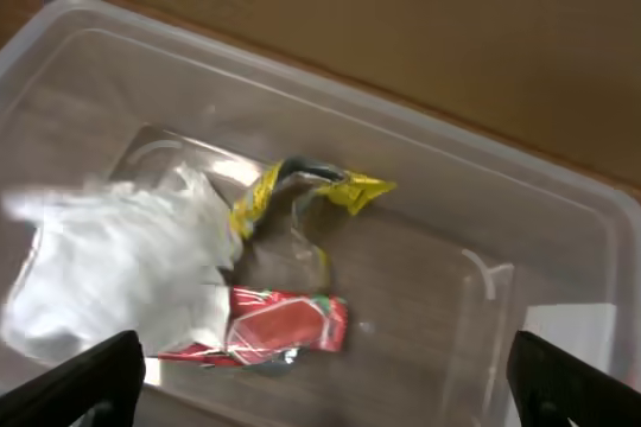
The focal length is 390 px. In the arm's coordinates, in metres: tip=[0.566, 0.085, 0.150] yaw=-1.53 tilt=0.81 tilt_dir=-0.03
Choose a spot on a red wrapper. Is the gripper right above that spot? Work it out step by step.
Red wrapper: pixel (283, 330)
Where the gripper would land: (306, 354)
Gap right in the image ≈ -0.014 m
Gap up in the image ≈ 0.013 m
Image right, in the arm's axes = (cos(yaw), sin(yaw)) = (cos(-1.53), sin(-1.53)) = (0.041, -0.999)
Image up, in the arm's axes = (-sin(yaw), cos(yaw)) = (0.999, 0.041)
Move = gap right × image right + gap up × image up = -0.014 × (0.041, -0.999) + 0.013 × (0.999, 0.041) = (0.012, 0.015) m
New position = tip + move = (0.566, 0.085) + (0.012, 0.015) = (0.578, 0.100) m
Length of the move = √(0.012² + 0.015²) = 0.019 m
Lined up (within 0.02 m)? 0.019 < 0.02, so yes
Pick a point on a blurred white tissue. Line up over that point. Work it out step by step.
Blurred white tissue: pixel (116, 279)
Where the gripper would land: (306, 354)
Gap right in the image ≈ -0.099 m
Gap up in the image ≈ 0.033 m
Image right, in the arm's axes = (cos(yaw), sin(yaw)) = (cos(-1.53), sin(-1.53)) = (0.041, -0.999)
Image up, in the arm's axes = (-sin(yaw), cos(yaw)) = (0.999, 0.041)
Move = gap right × image right + gap up × image up = -0.099 × (0.041, -0.999) + 0.033 × (0.999, 0.041) = (0.029, 0.100) m
New position = tip + move = (0.566, 0.085) + (0.029, 0.100) = (0.595, 0.185) m
Length of the move = √(0.029² + 0.100²) = 0.104 m
Lined up before the move (within 0.02 m)? 0.104 ≥ 0.02, so no
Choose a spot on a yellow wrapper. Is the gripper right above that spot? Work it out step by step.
Yellow wrapper: pixel (355, 191)
Where the gripper would land: (306, 354)
Gap right in the image ≈ 0.026 m
Gap up in the image ≈ 0.096 m
Image right, in the arm's axes = (cos(yaw), sin(yaw)) = (cos(-1.53), sin(-1.53)) = (0.041, -0.999)
Image up, in the arm's axes = (-sin(yaw), cos(yaw)) = (0.999, 0.041)
Move = gap right × image right + gap up × image up = 0.026 × (0.041, -0.999) + 0.096 × (0.999, 0.041) = (0.097, -0.022) m
New position = tip + move = (0.566, 0.085) + (0.097, -0.022) = (0.663, 0.063) m
Length of the move = √(0.097² + (-0.022)²) = 0.099 m
Lined up (within 0.02 m)? 0.099 ≥ 0.02, so no
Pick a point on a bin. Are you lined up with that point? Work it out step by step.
Bin: pixel (566, 239)
Where the gripper would land: (306, 354)
Gap right in the image ≈ 0.141 m
Gap up in the image ≈ 0.061 m
Image right, in the arm's axes = (cos(yaw), sin(yaw)) = (cos(-1.53), sin(-1.53)) = (0.041, -0.999)
Image up, in the arm's axes = (-sin(yaw), cos(yaw)) = (0.999, 0.041)
Move = gap right × image right + gap up × image up = 0.141 × (0.041, -0.999) + 0.061 × (0.999, 0.041) = (0.067, -0.138) m
New position = tip + move = (0.566, 0.085) + (0.067, -0.138) = (0.633, -0.053) m
Length of the move = √(0.067² + (-0.138)²) = 0.153 m
Lined up (within 0.02 m)? 0.153 ≥ 0.02, so no
